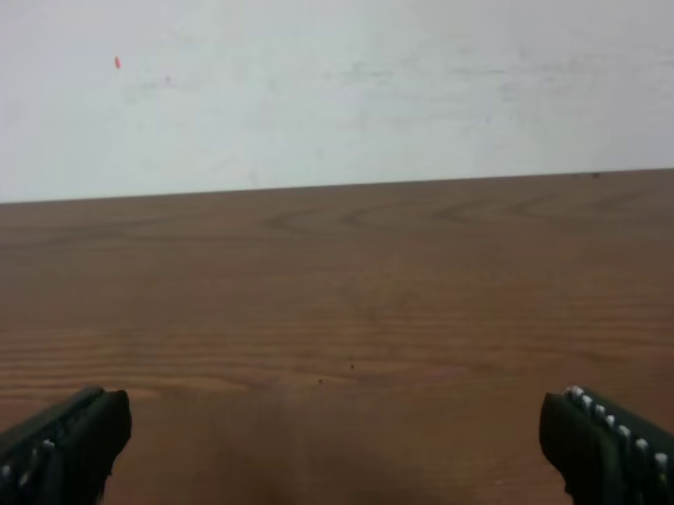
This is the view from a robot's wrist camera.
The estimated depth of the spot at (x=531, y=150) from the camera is 61.0cm.
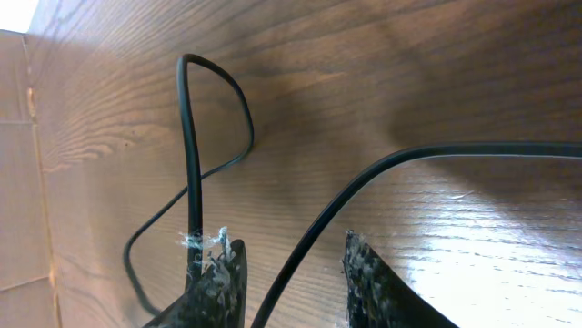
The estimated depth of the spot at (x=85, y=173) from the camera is 46.9cm.
